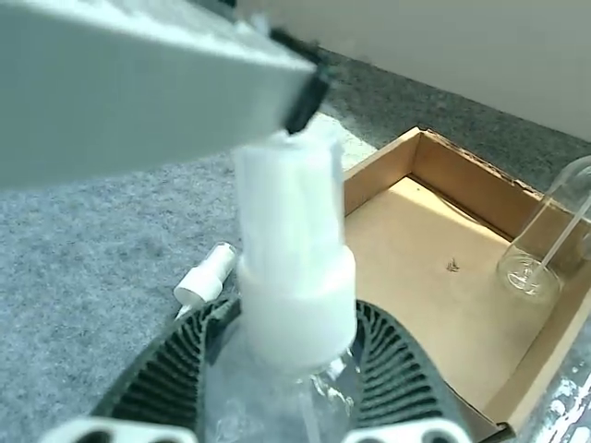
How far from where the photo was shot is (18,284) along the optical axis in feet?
0.80

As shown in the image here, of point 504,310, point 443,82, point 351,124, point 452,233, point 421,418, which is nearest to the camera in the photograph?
point 421,418

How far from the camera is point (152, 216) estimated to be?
0.938 feet

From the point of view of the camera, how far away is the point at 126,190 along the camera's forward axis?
0.30m

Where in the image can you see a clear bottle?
(277, 392)

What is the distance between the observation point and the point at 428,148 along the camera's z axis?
0.31m

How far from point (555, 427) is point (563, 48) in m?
0.31

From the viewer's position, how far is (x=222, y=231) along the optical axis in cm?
28.2

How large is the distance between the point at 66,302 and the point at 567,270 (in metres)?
0.31

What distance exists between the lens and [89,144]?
0.05 m

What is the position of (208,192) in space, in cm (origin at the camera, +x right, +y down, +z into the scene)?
(-7.2, -2.2, 30.6)

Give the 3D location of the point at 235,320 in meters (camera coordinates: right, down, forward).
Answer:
(-0.018, 0.026, 0.109)

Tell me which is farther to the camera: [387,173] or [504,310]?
[387,173]

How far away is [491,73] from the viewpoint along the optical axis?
400 millimetres

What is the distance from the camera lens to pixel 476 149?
0.37 m

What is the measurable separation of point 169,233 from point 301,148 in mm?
217

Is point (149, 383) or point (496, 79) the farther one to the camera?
point (496, 79)

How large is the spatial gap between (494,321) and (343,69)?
0.984 feet
